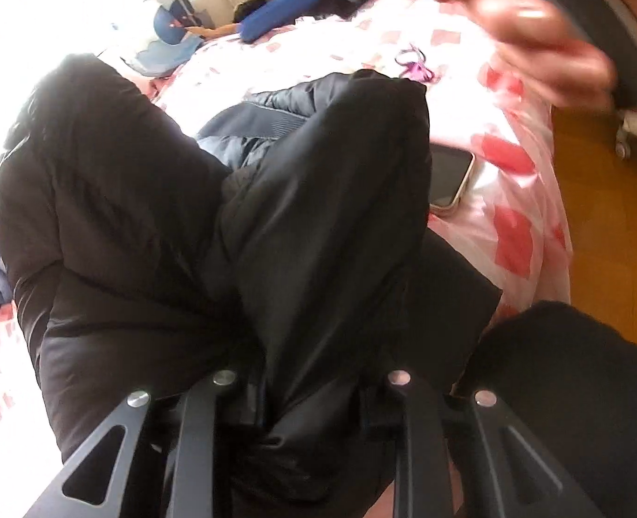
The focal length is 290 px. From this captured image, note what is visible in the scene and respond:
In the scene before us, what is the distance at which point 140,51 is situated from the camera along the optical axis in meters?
0.778

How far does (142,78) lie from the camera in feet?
2.956

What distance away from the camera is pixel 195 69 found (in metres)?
0.720

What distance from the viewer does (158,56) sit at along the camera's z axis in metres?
0.835

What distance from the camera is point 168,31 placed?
2.698 ft
